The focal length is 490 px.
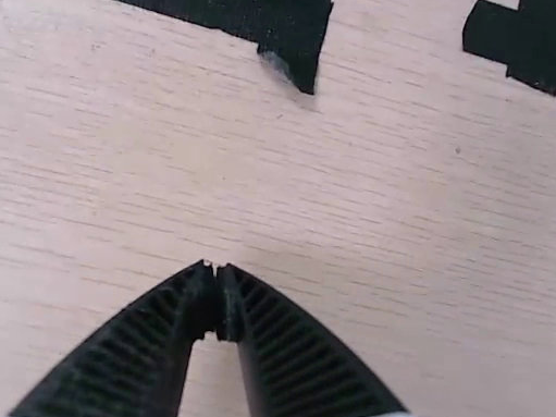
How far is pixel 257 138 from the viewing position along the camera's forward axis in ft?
0.479

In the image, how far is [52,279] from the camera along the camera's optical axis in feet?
0.435

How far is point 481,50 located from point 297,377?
123mm

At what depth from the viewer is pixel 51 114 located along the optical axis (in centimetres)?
13.5

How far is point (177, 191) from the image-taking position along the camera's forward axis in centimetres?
14.1

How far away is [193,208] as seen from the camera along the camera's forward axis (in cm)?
14.1

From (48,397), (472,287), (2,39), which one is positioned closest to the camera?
(48,397)

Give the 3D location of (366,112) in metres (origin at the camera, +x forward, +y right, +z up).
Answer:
(0.153, 0.027, 0.029)

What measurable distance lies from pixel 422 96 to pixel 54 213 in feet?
0.377

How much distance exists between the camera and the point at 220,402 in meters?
0.141

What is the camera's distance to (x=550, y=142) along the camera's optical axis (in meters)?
0.164

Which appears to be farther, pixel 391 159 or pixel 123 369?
pixel 391 159

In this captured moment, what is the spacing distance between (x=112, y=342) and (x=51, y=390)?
0.047 ft

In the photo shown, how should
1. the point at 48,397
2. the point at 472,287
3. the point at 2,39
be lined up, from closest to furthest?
the point at 48,397
the point at 2,39
the point at 472,287

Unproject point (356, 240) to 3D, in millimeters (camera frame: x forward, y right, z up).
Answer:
(150, 23, -9)

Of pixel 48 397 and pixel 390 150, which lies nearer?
pixel 48 397

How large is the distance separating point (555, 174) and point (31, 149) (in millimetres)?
160

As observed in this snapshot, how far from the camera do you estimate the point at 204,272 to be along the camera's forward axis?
122 millimetres

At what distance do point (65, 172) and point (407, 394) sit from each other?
0.119 m

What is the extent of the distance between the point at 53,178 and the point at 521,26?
0.500 ft

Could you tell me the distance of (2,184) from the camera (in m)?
0.132

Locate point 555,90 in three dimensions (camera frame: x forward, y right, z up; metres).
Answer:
(0.166, 0.089, 0.038)

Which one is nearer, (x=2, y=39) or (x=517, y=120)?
(x=2, y=39)
